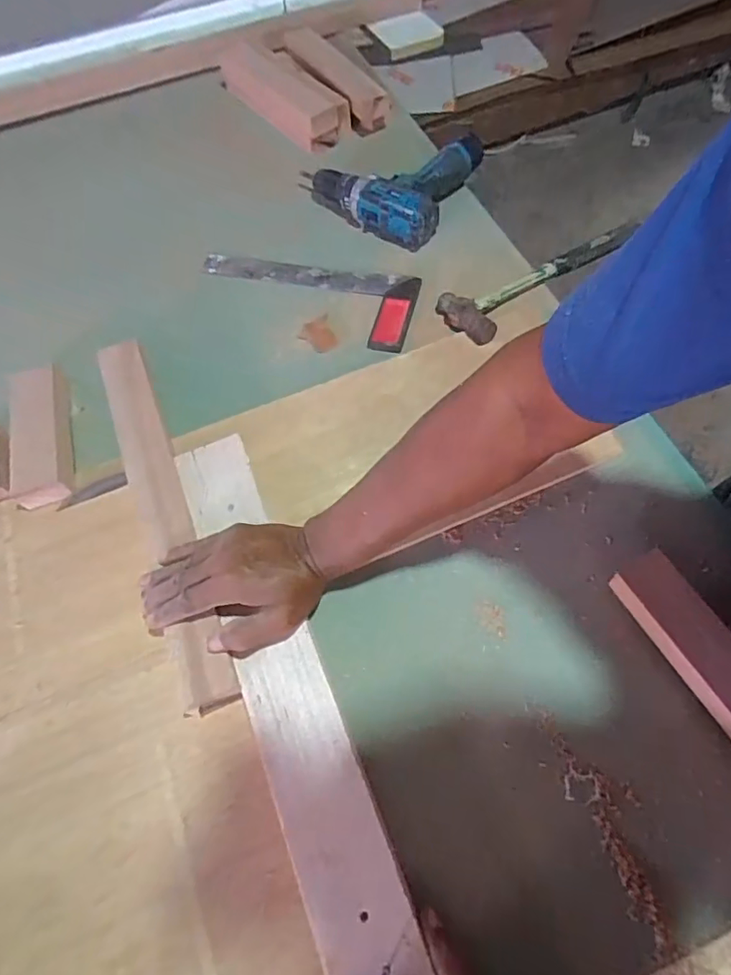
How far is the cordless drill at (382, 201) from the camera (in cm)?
79.8
